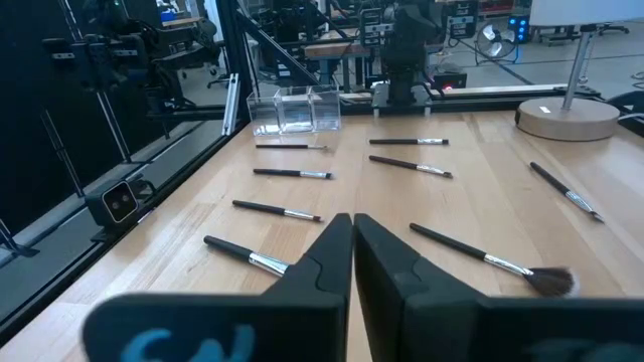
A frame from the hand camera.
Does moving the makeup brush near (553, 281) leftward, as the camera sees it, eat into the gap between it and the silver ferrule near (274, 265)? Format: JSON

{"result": "yes"}

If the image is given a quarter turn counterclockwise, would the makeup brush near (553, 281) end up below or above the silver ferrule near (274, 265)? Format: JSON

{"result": "above"}

